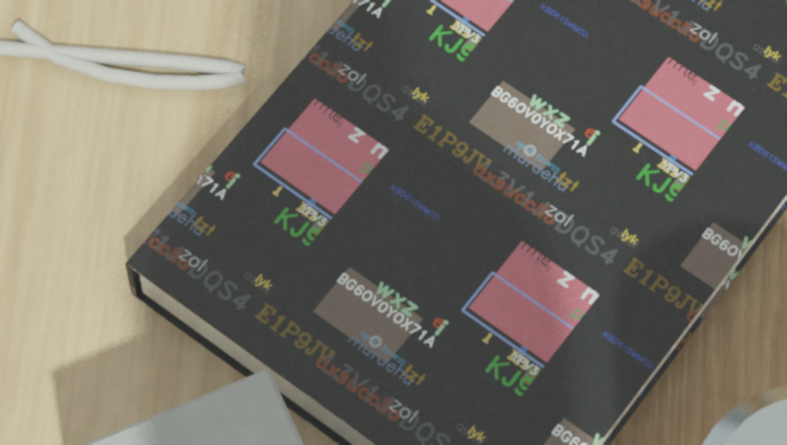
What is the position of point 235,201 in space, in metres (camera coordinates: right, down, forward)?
(-0.041, -0.005, 0.629)

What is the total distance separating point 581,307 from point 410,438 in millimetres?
56

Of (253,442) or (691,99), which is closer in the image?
(253,442)

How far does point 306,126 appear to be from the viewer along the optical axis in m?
0.638

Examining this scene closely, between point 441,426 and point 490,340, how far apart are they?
0.026 metres

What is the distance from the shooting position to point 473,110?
641mm

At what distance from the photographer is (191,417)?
0.567 metres

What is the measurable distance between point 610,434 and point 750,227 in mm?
65

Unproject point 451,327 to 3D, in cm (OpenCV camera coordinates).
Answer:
(1.5, 2.7, 61.7)

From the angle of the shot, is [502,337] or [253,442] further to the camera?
[502,337]

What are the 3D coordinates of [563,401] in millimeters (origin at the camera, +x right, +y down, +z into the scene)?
(43, 45, 609)

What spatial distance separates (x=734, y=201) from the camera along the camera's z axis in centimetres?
63.2

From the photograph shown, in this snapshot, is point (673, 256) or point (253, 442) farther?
point (673, 256)

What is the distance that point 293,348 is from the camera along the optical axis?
24.14 inches

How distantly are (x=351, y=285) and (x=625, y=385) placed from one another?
0.074m

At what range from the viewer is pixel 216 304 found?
2.026 ft

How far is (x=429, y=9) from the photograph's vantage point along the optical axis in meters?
0.653

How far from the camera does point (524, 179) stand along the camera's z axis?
634 mm

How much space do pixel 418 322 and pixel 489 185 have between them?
43mm

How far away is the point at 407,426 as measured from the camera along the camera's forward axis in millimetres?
606

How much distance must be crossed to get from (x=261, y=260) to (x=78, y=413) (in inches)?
2.45
